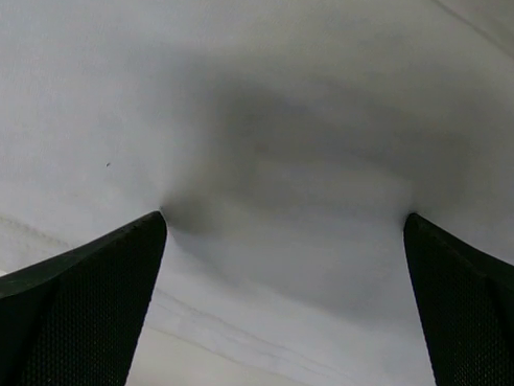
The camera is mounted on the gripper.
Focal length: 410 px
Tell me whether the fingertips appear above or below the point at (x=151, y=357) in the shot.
above
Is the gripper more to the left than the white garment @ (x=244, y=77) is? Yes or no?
no
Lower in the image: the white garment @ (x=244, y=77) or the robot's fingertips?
the robot's fingertips
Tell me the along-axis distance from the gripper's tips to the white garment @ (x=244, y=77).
1.9 cm
